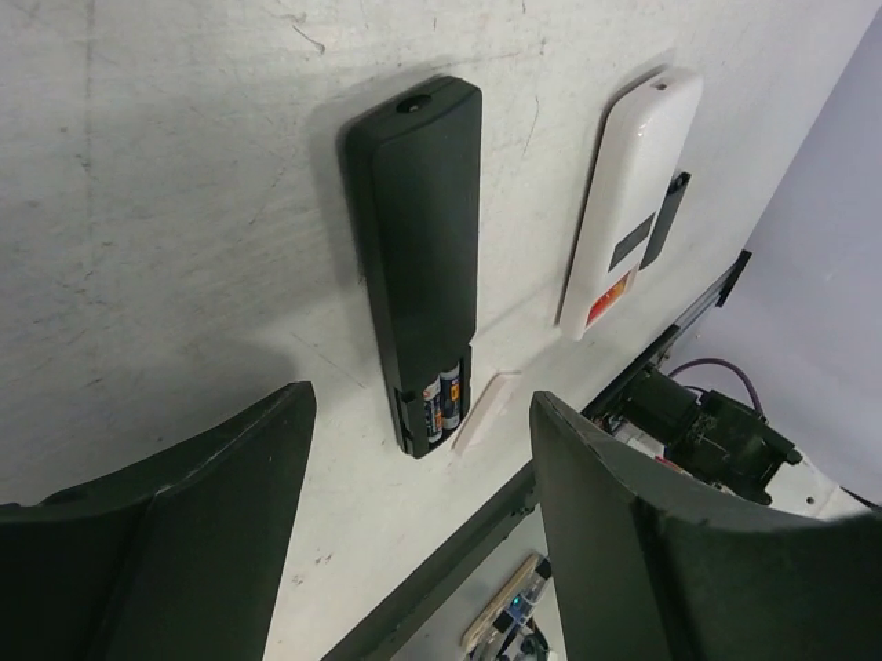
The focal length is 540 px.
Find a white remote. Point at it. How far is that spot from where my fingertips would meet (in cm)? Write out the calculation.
Where the fingertips would meet: at (419, 399), depth ≈ 14.9 cm
White remote: at (633, 193), depth ≈ 22.6 cm
Forward = object depth − fingertip depth = 22.6 − 14.9 = 7.7 cm
Right of the fingertips ≈ 8.7 cm
Down from the fingertips ≈ -7.7 cm
Distance = √(forward² + right² + down²) = √(7.7² + 8.7² + (-7.7)²) = 13.9 cm
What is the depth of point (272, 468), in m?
0.116
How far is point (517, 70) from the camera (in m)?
0.154
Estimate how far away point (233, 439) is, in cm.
10.2
